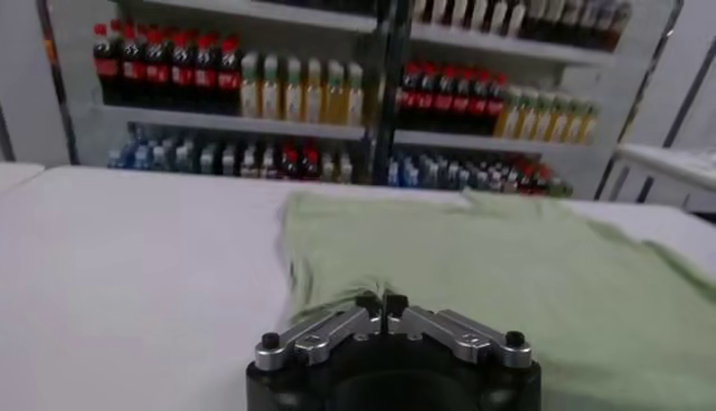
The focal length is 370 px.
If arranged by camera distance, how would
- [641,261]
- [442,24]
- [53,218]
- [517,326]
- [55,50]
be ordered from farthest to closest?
[442,24]
[55,50]
[641,261]
[53,218]
[517,326]

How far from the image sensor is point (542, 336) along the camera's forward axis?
369 millimetres

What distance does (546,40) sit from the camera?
1.368 meters

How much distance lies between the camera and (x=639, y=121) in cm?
220.4

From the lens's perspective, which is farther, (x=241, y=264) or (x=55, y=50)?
(x=55, y=50)

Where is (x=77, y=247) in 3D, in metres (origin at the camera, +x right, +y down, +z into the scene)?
(-0.308, 0.039, 0.402)

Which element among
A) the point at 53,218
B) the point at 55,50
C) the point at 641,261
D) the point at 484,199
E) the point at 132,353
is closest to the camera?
the point at 132,353

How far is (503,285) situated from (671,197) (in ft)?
8.868

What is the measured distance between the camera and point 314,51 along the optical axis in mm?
1469

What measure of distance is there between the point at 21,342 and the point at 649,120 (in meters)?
2.871

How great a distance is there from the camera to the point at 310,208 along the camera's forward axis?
0.541 m

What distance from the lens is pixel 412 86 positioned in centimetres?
131.5

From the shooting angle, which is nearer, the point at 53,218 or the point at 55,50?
the point at 53,218

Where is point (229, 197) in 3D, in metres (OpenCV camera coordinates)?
(-0.194, -0.022, 0.556)

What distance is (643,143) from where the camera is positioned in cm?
229.3

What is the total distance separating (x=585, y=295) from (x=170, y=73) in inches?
49.48

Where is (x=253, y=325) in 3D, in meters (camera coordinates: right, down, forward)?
(-0.097, 0.105, 0.339)

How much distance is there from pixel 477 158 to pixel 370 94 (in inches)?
26.26

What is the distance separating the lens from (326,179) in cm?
138.7

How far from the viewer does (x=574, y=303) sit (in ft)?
1.414

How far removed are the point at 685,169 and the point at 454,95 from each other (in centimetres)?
76.0

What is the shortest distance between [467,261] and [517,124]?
1.142 m

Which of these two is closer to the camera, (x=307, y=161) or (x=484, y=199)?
(x=484, y=199)
